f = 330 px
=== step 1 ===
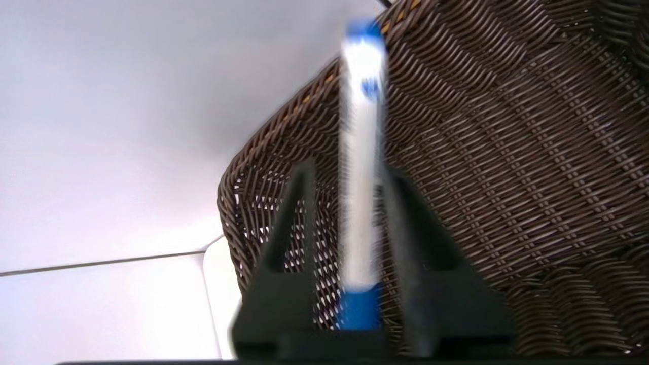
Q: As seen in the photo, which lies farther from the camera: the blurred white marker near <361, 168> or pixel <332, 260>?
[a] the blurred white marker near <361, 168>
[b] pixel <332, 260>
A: [b]
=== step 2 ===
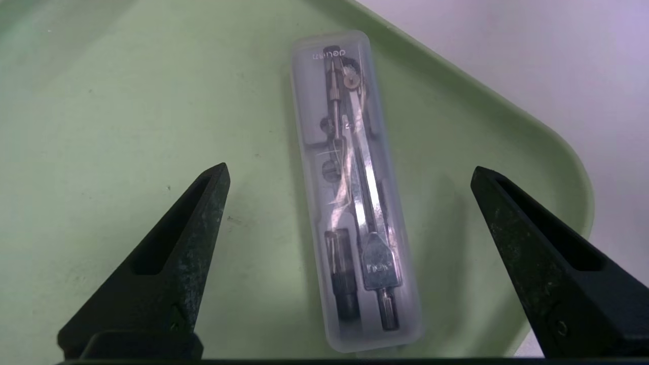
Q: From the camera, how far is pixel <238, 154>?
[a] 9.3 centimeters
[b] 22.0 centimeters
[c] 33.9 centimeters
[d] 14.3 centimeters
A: [d]
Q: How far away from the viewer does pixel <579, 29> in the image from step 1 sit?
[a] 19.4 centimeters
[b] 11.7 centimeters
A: [a]
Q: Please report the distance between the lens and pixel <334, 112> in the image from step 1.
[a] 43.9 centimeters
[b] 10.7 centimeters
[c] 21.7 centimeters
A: [c]
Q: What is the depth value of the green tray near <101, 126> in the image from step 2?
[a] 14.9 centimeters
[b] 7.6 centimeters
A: [a]
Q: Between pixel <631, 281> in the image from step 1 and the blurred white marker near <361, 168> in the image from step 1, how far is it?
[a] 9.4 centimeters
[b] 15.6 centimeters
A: [b]
